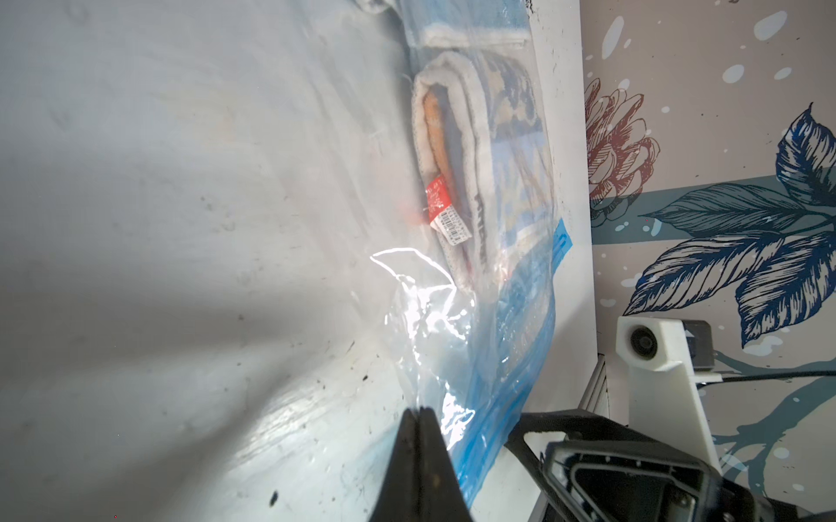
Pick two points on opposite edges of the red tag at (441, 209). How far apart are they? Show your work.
True size: about 3.7 cm
Opposite edges: (429, 183), (457, 244)
Size in the image = sqrt((457 - 429)^2 + (244 - 183)^2) = 67 px
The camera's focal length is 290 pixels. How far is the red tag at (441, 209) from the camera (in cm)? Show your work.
Depth = focal length * true size / size in the image = 290 * 3.7 / 67 = 16.0 cm
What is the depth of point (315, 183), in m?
0.111
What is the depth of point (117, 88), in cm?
7.1
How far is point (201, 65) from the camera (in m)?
0.085
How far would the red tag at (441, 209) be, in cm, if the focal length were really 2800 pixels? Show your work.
Depth = focal length * true size / size in the image = 2800 * 3.7 / 67 = 154.6 cm
